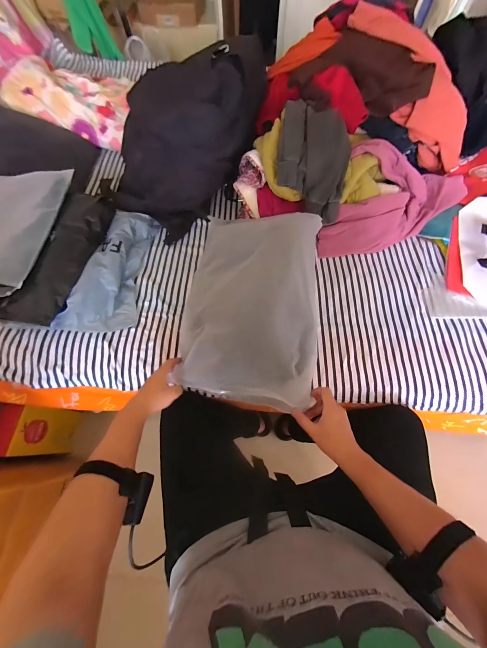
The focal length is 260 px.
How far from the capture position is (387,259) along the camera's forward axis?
0.79 metres

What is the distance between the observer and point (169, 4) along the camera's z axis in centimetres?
152.0

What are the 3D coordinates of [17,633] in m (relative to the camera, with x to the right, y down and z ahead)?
(-0.210, 0.288, 0.243)

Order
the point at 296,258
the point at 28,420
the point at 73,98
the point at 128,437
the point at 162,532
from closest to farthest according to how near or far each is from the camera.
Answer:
the point at 128,437
the point at 162,532
the point at 296,258
the point at 28,420
the point at 73,98

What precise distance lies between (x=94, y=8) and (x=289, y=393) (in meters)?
1.75

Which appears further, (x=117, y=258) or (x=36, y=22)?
(x=36, y=22)

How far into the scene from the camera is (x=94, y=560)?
0.31 m

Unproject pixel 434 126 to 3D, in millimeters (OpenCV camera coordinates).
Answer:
(557, -578, 747)

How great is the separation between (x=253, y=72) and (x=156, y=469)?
1.04 meters

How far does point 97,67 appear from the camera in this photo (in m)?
1.20

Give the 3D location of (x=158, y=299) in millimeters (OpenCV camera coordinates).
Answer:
(-246, -70, 748)

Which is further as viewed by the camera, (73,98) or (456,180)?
(73,98)

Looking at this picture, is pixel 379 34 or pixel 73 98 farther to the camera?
pixel 73 98

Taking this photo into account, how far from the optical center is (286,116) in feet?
2.37

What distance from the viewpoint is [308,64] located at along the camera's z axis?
0.76 meters

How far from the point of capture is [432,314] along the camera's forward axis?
2.296ft

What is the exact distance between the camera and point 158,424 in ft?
1.96

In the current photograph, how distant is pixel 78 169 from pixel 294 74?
0.83 metres

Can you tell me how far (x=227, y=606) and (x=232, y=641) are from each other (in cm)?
5.2

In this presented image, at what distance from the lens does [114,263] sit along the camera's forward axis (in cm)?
72.2

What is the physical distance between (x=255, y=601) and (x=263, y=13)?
92.42 inches

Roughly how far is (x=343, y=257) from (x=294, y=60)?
64.3 centimetres

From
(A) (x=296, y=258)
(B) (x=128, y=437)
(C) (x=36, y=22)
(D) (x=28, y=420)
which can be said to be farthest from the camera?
(C) (x=36, y=22)
